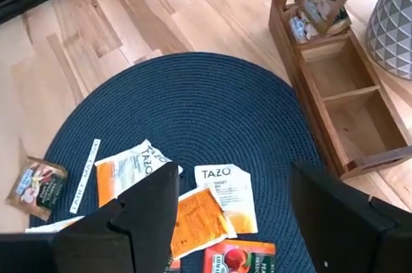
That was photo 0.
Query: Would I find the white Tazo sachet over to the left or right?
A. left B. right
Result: A
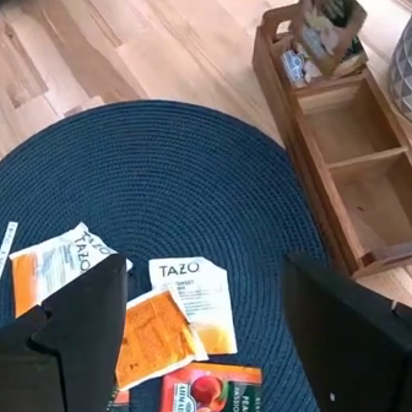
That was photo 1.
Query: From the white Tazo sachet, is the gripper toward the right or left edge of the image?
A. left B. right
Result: B
